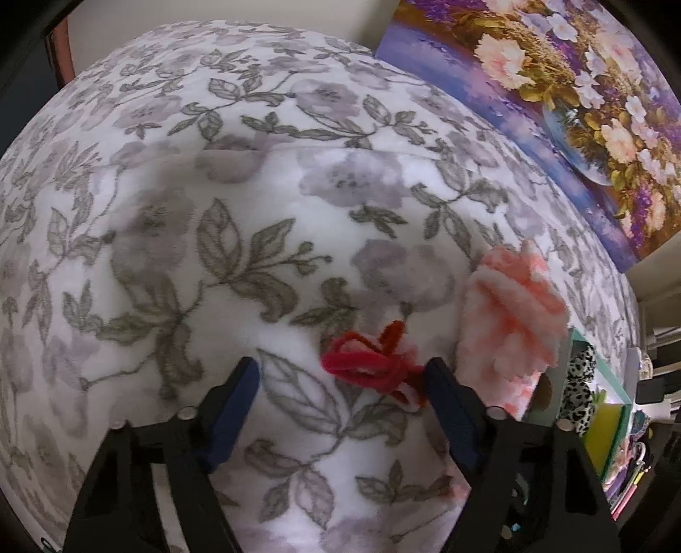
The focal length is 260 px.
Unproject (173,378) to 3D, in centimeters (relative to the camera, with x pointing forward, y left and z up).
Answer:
(10.7, 8.3, -4.3)

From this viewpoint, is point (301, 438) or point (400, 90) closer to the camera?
point (301, 438)

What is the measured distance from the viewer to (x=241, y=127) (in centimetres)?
15.8

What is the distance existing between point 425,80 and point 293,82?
0.626ft

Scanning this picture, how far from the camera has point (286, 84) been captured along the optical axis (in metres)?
0.186

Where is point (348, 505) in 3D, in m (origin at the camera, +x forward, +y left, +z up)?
(0.107, -0.005, -0.116)

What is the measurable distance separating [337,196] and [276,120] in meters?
0.088

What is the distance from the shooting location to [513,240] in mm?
191

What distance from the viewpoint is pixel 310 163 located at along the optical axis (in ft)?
0.485

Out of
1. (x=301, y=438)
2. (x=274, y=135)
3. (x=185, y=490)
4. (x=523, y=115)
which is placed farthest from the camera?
(x=523, y=115)

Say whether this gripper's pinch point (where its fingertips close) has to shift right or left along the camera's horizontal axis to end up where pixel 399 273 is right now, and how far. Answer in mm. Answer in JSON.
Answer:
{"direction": "right", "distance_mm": 36}

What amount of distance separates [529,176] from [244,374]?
0.361m

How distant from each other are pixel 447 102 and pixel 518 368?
309mm

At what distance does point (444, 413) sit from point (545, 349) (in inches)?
3.16

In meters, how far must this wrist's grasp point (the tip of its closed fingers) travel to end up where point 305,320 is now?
0.026

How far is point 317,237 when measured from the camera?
5.79 inches

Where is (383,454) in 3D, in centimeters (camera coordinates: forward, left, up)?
(12.1, -2.4, -8.8)

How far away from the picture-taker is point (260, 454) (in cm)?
10.7

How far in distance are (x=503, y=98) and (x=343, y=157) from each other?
27.9cm

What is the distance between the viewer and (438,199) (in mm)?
180

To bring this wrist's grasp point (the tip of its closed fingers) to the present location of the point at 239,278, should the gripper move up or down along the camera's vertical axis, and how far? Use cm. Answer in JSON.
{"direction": "up", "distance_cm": 4.2}

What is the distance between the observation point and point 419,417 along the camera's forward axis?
0.431 ft

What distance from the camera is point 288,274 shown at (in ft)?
0.448

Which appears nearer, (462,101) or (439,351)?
(439,351)

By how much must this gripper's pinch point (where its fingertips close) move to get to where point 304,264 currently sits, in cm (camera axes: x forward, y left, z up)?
(0.9, 1.8, 5.0)

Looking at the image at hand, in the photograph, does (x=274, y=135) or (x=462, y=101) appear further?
(x=462, y=101)

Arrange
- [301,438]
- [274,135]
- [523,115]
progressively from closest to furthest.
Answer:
[301,438]
[274,135]
[523,115]
